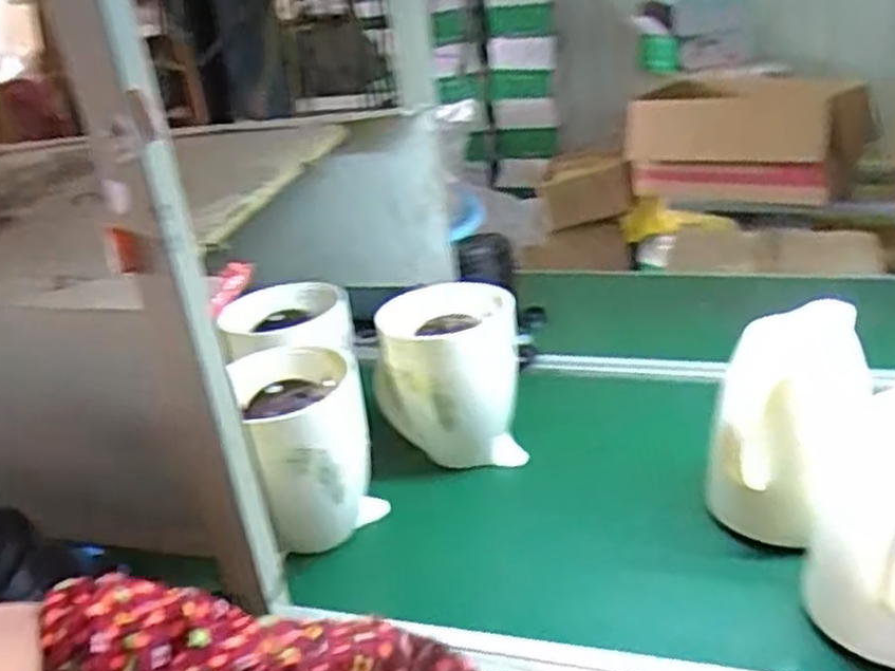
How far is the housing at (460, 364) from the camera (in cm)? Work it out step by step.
Opposite edges: (450, 281), (450, 469)
Actual size: about 22.4 cm
Size in the image = 469 - 281 = 188 px
Focal length: about 840 px
Depth = focal length * actual size / size in the image = 840 * 22.4 / 188 = 100.1 cm
